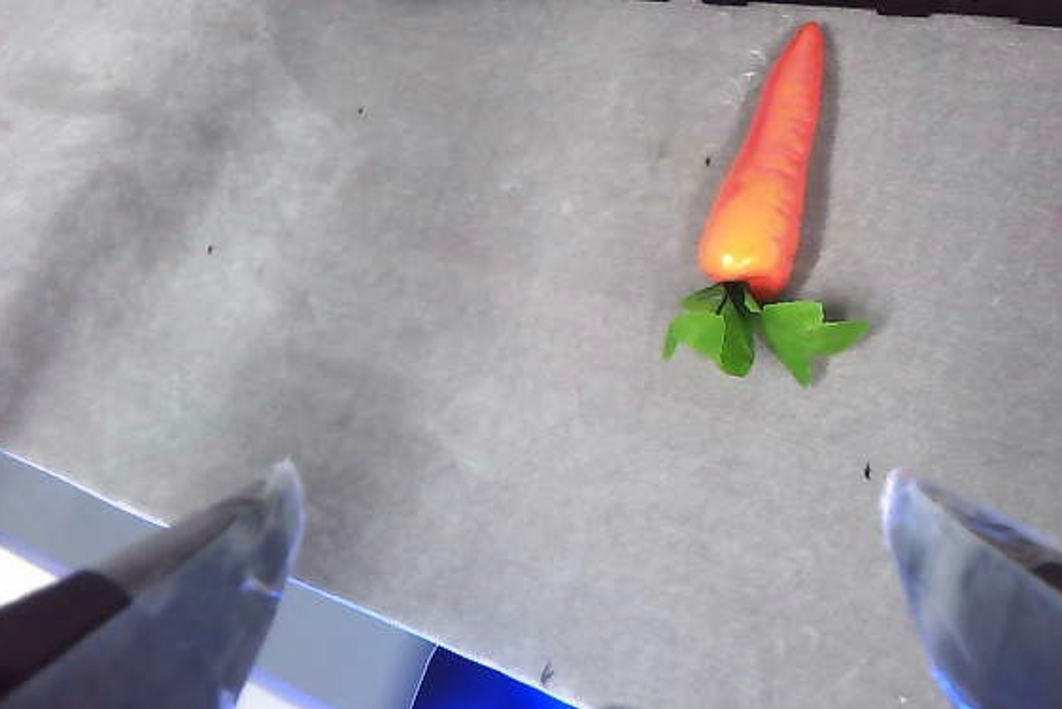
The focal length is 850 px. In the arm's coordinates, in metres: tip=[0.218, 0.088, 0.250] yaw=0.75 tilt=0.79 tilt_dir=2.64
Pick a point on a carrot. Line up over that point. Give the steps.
Carrot: at (754, 227)
Going straight down, the gripper lands at: (771, 600)
Error right in the picture ~ 0.008 m (as if seen from straight overhead; perspective puts the point's pixel left of the landing spot)
Error up in the picture ~ 0.147 m
Picture right, in the arm's axes = (cos(yaw), sin(yaw)) = (cos(0.75), sin(0.75)) = (0.732, 0.682)
Picture up, in the arm's axes = (-sin(yaw), cos(yaw)) = (-0.682, 0.732)
Move = error right * picture right + error up * picture up = 0.008 * (0.732, 0.682) + 0.147 * (-0.682, 0.732) = (-0.094, 0.113) m
New position = tip + move = (0.218, 0.088) + (-0.094, 0.113) = (0.124, 0.201) m
Length of the move = sqrt((-0.094)**2 + 0.113**2) = 0.147 m
Lined up before the move (within 0.02 m)? 0.147 >= 0.02, so no
